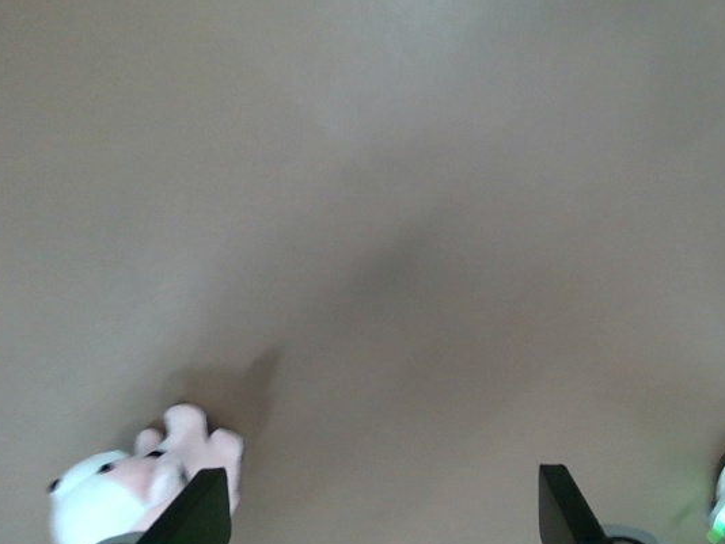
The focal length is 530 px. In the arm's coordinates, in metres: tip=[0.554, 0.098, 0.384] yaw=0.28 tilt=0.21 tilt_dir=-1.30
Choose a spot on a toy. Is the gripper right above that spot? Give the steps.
Toy: pixel (114, 491)
Spot straight below the gripper: (404, 220)
Offset right in the picture ≈ -0.257 m
Offset up in the picture ≈ -0.210 m
Picture right, in the arm's axes = (cos(yaw), sin(yaw)) = (cos(0.28), sin(0.28)) = (0.961, 0.276)
Picture up, in the arm's axes = (-sin(yaw), cos(yaw)) = (-0.276, 0.961)
Move = offset right · picture right + offset up · picture up = -0.257 · (0.961, 0.276) + (-0.210) · (-0.276, 0.961) = (-0.189, -0.273) m
New position = tip + move = (0.554, 0.098) + (-0.189, -0.273) = (0.365, -0.175) m
Length of the move = √((-0.189)² + (-0.273)²) = 0.332 m
Lined up (within 0.02 m)? 0.332 ≥ 0.02, so no
